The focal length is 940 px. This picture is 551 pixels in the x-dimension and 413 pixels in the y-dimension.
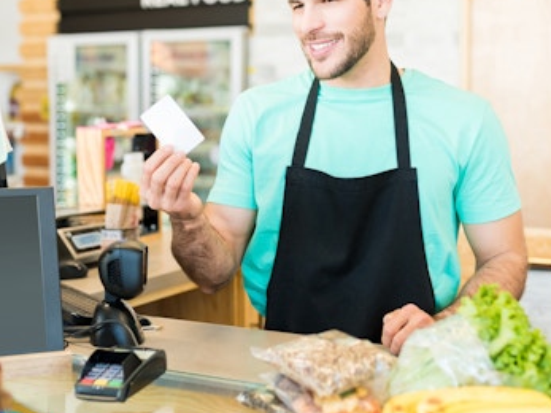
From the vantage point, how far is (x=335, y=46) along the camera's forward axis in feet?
7.36

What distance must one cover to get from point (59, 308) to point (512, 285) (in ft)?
3.48

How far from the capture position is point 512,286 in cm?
216

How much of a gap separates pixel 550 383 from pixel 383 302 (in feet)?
2.99

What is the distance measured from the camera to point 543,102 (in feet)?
16.1

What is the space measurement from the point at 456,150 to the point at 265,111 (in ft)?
1.59

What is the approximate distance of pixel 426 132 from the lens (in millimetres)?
2273

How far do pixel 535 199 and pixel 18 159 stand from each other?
13.5 feet

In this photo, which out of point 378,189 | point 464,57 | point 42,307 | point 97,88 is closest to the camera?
point 42,307

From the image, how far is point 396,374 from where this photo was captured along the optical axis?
1.31 metres

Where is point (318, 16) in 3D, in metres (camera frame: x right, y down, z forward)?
(0.10, -0.46, 2.23)

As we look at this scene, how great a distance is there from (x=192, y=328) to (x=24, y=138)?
5.51 metres

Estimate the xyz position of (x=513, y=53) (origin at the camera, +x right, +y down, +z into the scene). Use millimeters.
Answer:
(1263, -814, 4972)

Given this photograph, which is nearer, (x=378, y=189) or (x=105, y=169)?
(x=378, y=189)

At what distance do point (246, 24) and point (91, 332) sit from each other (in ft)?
14.5

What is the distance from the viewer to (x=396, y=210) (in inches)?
86.1

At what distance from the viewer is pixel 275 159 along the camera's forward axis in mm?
2334

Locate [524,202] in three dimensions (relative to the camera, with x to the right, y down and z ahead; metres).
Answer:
(1.32, -0.02, 4.98)

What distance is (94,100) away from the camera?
6.41 metres

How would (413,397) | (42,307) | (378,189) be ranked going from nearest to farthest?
(413,397) < (42,307) < (378,189)

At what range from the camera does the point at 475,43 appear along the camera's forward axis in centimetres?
505

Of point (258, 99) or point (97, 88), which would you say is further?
point (97, 88)

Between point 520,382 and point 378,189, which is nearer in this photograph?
point 520,382
